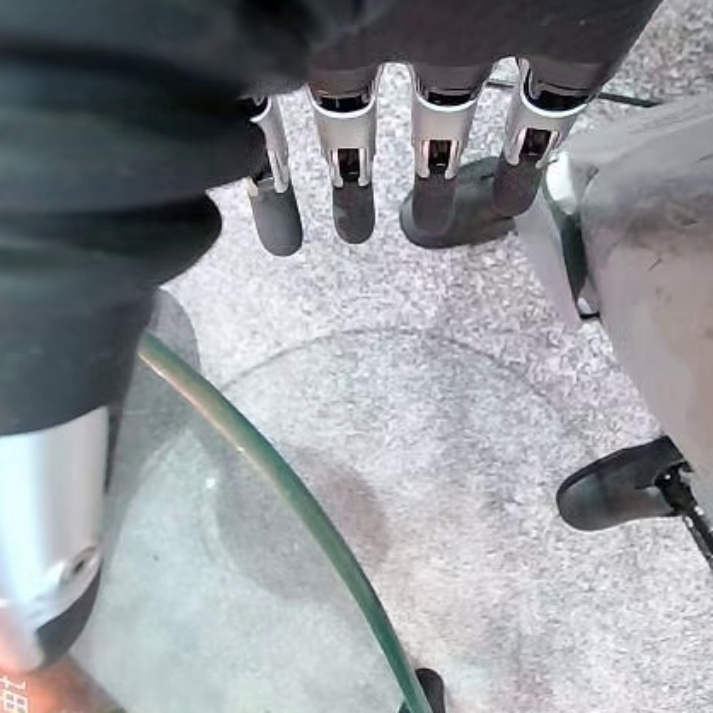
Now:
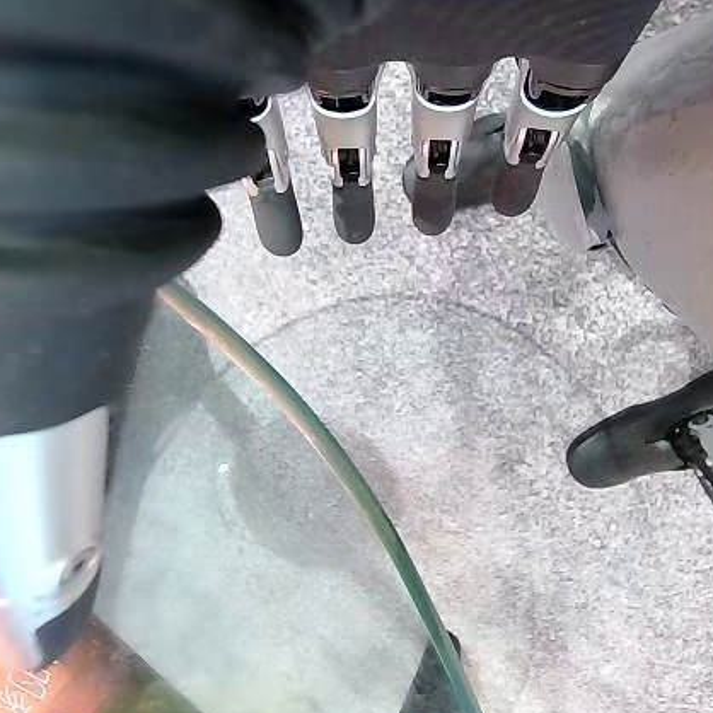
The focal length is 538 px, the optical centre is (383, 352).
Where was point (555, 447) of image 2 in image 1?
[545, 487]
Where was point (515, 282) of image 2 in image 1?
[510, 321]
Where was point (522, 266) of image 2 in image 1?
[517, 306]
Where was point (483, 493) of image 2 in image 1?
[472, 531]
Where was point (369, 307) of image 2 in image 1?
[362, 340]
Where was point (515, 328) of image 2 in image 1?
[508, 366]
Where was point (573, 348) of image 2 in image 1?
[566, 389]
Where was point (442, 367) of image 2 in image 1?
[434, 402]
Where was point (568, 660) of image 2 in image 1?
[553, 704]
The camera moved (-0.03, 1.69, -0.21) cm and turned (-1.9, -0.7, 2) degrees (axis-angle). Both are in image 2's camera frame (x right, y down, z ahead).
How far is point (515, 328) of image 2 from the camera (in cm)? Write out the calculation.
In image 1: (508, 366)
Lens distortion: small
Without the rotation = (508, 366) rotated by (1.9, 0.7, -2) degrees = (515, 344)
Shift in y = 344 - 328 = 16 px
Pixels from centre = 344 - 352 = -8 px
Depth = (focal length * move down - pixels from centre * move ahead) / shift = (538 * 1.69 - (-8) * (-0.21)) / 16 = (909.22 - 1.68) / 16 = 907.54 / 16 = 56.7 cm
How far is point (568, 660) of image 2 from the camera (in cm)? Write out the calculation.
In image 1: (553, 704)
Lens distortion: small
Without the rotation = (553, 704) rotated by (1.9, 0.7, -2) degrees = (568, 674)
Shift in y = 674 - 660 = 14 px
Pixels from centre = 674 - 352 = 322 px
Depth = (focal length * move down - pixels from centre * move ahead) / shift = (538 * 1.69 - 322 * (-0.21)) / 14 = (909.22 - (-67.62)) / 14 = 976.84 / 14 = 69.8 cm
